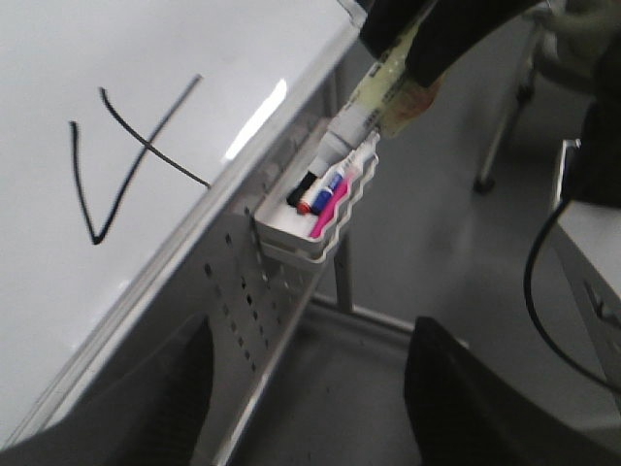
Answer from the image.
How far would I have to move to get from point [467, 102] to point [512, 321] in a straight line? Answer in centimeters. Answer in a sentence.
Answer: As the crow flies, point [467, 102] to point [512, 321] is 91.2 cm.
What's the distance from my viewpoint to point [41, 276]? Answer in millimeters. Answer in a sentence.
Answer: The distance between the lens and point [41, 276] is 282 mm.
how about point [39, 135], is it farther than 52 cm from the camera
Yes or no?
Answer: No
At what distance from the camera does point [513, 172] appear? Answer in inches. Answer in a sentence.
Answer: The estimated depth of point [513, 172] from the camera is 62.0 in.
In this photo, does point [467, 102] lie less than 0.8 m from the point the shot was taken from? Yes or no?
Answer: No
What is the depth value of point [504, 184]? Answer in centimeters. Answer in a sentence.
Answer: From where the picture was taken, point [504, 184] is about 154.4 cm away.
